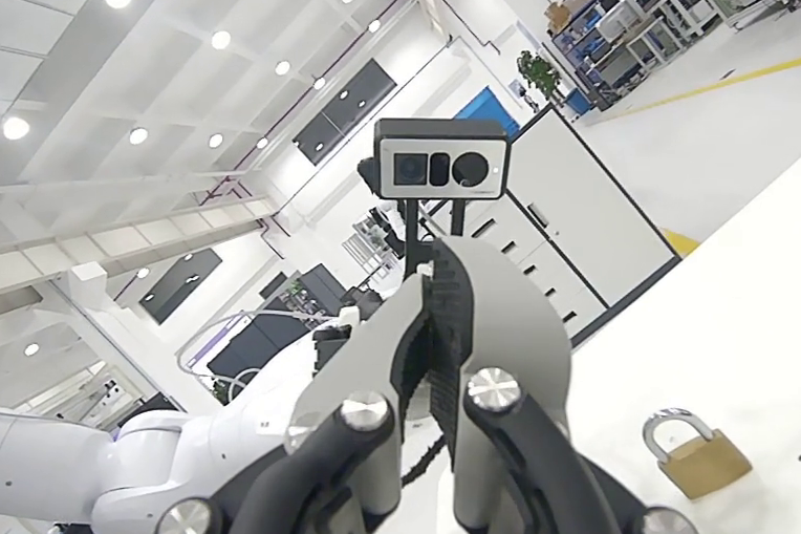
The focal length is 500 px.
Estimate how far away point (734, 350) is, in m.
0.389
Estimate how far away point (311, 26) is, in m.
5.201
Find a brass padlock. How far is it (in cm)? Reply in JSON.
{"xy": [704, 464], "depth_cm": 30.4}
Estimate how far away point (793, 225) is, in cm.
44.6
